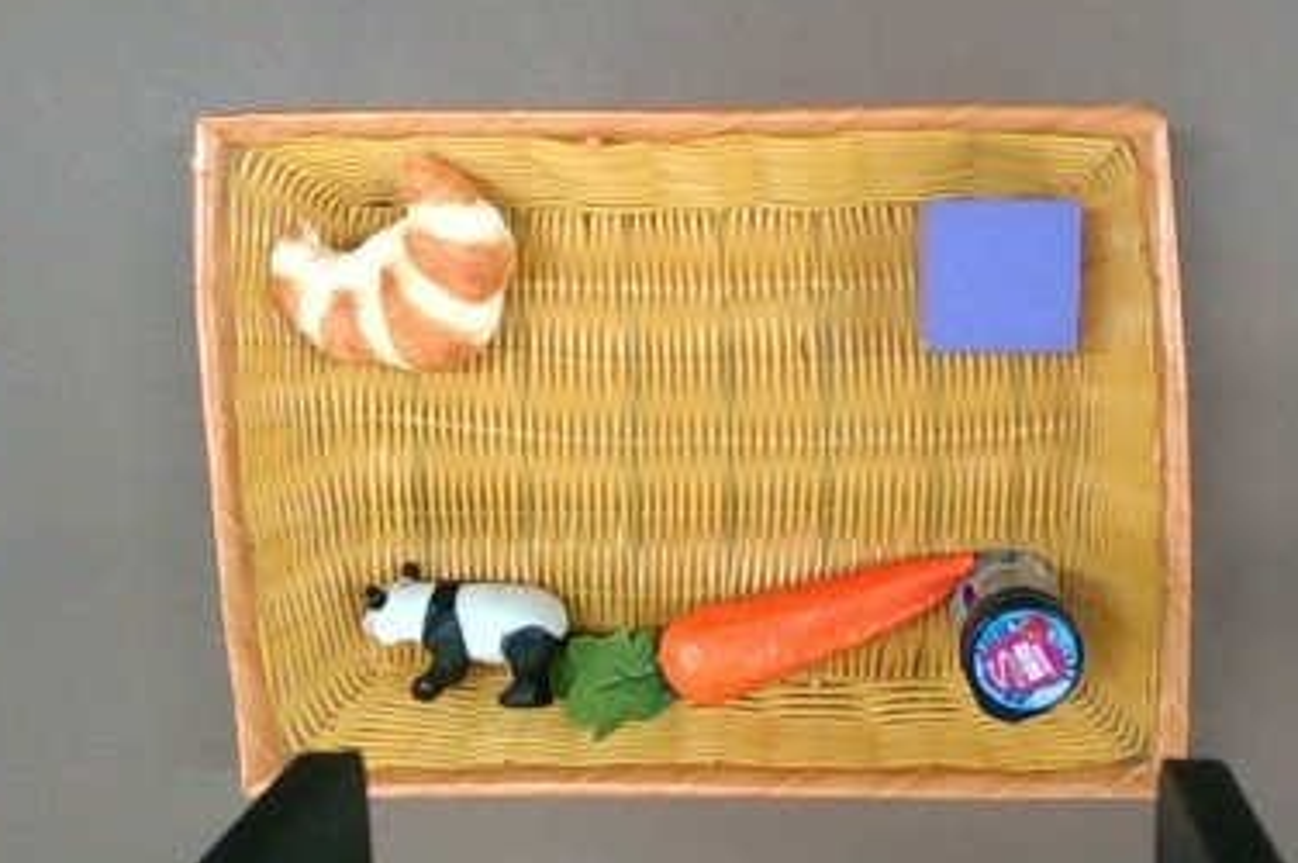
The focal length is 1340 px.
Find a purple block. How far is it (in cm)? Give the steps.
Position in the image: (999, 264)
Edge pixels: (919, 276), (1078, 276)
Apparent span = 1078 - 919 = 159 px
True span ≈ 6.3 cm
Distance from the camera = focal length · true span / apparent span = 1340 · 6.3 / 159 = 53.1 cm
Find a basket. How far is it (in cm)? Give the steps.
Position in the image: (709, 412)
Edge pixels: (208, 452), (1185, 452)
Apparent span = 1185 - 208 = 977 px
True span ≈ 39.9 cm
Distance from the camera = focal length · true span / apparent span = 1340 · 39.9 / 977 = 54.7 cm
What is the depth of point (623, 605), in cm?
60.7
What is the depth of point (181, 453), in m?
0.608
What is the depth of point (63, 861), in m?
0.620
